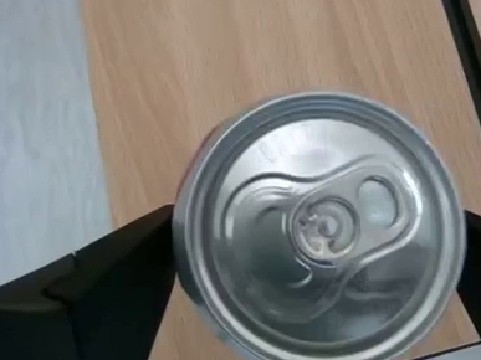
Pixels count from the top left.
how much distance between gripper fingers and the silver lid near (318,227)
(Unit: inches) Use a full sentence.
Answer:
The gap between the jaw tips and the silver lid near (318,227) is about 1in.
